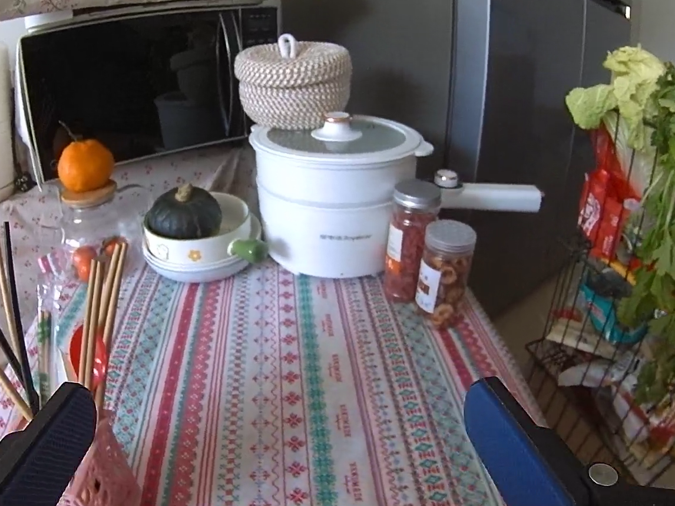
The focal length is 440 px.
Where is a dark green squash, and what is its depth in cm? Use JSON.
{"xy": [185, 211], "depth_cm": 56.8}
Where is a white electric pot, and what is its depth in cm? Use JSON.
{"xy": [326, 182], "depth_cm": 50.8}
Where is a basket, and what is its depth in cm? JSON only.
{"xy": [293, 83], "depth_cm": 53.8}
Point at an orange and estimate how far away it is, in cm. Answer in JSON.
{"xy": [86, 163], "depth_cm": 54.3}
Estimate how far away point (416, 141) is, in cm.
54.4
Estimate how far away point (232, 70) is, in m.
0.729
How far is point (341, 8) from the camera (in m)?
0.820
